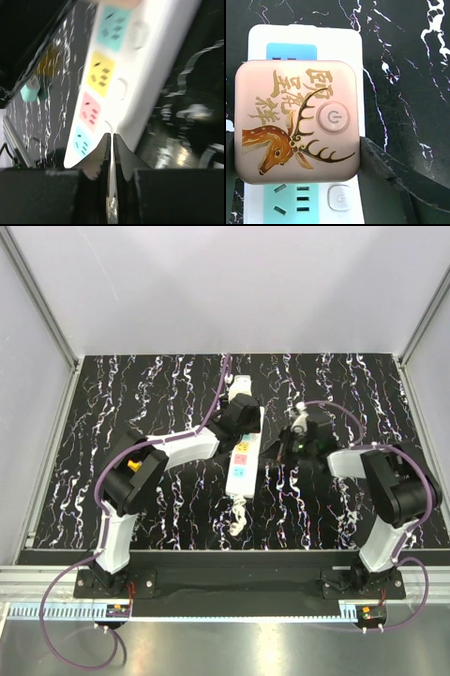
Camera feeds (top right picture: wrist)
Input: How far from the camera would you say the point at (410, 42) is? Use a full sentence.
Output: From the lens, the point at (410, 42) is about 0.256 m away.
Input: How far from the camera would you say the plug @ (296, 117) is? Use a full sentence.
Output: From the lens, the plug @ (296, 117) is about 0.131 m away.
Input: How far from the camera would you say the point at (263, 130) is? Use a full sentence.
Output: From the lens, the point at (263, 130) is about 0.127 m away.
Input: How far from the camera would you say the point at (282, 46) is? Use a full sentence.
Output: From the lens, the point at (282, 46) is about 0.195 m away.
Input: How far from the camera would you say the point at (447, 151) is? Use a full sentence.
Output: From the lens, the point at (447, 151) is about 0.249 m away.
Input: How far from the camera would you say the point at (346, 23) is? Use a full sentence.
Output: From the lens, the point at (346, 23) is about 0.244 m away.
